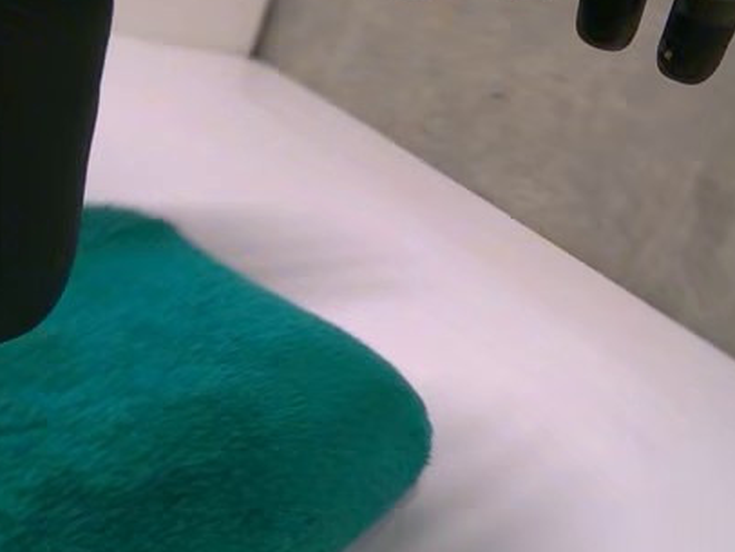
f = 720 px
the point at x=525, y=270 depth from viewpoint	59.3 cm
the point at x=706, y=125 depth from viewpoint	59.6 cm
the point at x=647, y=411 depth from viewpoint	44.4 cm
